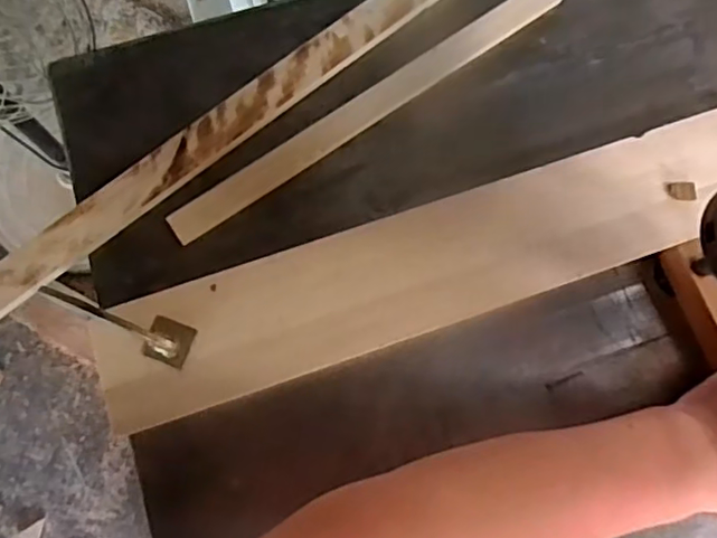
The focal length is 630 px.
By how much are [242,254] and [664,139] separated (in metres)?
0.309

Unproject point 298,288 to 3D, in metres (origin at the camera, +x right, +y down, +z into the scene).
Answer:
(-0.041, 0.012, 0.415)

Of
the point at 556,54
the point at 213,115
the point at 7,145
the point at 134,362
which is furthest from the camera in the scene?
the point at 7,145

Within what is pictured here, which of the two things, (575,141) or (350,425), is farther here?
(575,141)

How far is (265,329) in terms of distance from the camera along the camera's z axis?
1.344ft

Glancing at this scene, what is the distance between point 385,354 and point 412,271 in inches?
2.43

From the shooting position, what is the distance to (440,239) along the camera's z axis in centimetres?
42.9

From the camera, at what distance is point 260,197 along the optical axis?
1.503ft

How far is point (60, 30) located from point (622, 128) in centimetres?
145.4

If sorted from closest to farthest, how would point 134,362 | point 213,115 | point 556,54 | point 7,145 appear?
1. point 134,362
2. point 213,115
3. point 556,54
4. point 7,145

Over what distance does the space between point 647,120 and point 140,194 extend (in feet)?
1.268

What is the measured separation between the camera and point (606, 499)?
35.6 centimetres

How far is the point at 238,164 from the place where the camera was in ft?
1.498

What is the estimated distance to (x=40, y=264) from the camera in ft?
1.388

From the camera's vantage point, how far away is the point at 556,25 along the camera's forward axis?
50.3cm

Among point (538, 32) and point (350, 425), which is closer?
point (350, 425)

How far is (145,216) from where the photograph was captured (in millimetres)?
441

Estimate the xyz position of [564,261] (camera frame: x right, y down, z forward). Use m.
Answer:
(0.138, -0.007, 0.440)

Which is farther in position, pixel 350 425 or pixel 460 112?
pixel 460 112

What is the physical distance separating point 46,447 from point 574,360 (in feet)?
3.940

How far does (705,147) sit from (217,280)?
347 millimetres

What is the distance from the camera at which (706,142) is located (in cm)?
45.1

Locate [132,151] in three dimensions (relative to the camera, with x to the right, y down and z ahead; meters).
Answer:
(-0.174, -0.091, 0.464)
